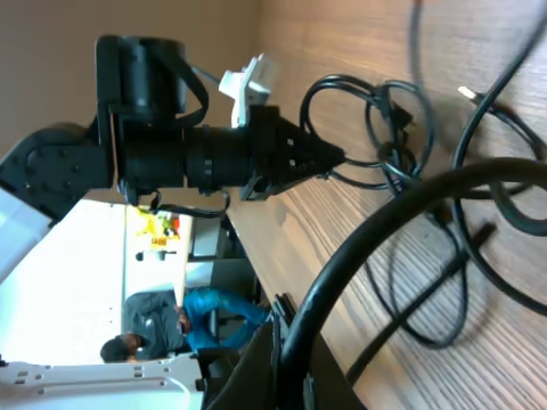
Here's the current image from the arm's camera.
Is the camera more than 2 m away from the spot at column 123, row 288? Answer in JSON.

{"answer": true}

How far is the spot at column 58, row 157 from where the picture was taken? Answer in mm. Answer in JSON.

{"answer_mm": 278}

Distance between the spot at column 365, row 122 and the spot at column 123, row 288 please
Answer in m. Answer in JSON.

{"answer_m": 2.495}

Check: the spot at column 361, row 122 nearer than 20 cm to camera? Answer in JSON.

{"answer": false}

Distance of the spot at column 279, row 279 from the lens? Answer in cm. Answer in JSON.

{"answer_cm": 62.6}

